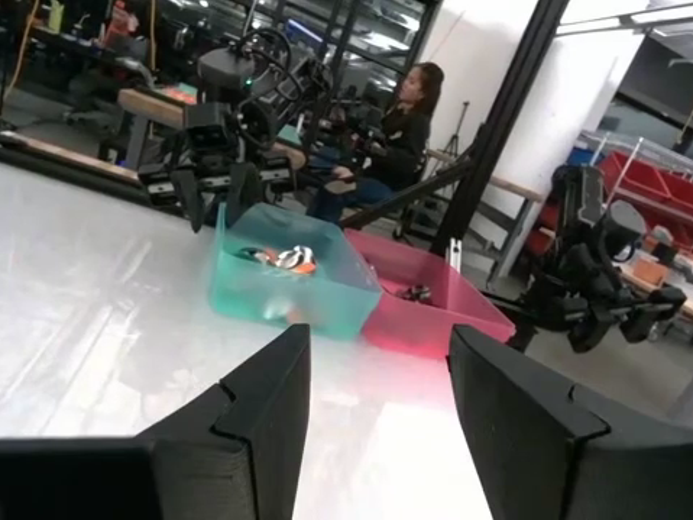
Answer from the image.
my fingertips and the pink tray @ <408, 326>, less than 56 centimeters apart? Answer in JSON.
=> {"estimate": true}
